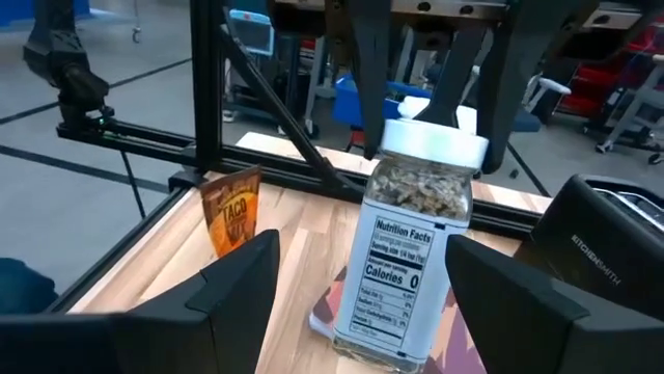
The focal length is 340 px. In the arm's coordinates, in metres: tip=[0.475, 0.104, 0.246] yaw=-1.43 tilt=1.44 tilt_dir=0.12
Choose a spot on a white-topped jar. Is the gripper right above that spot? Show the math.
White-topped jar: pixel (416, 211)
Where the gripper would land: below the image
Error right in the image ~ 0.021 m
Error up in the image ~ 0.021 m
Image right, in the arm's axes = (cos(yaw), sin(yaw)) = (cos(-1.43), sin(-1.43)) = (0.140, -0.990)
Image up, in the arm's axes = (-sin(yaw), cos(yaw)) = (0.990, 0.140)
Move = error right * image right + error up * image up = 0.021 * (0.140, -0.990) + 0.021 * (0.990, 0.140) = (0.024, -0.018) m
Target = tip + move = (0.475, 0.104) + (0.024, -0.018) = (0.499, 0.086) m
Distance to move = sqrt(0.024**2 + (-0.018)**2) = 0.030 m
Lined up (within 0.02 m)? 0.030 >= 0.02, so no
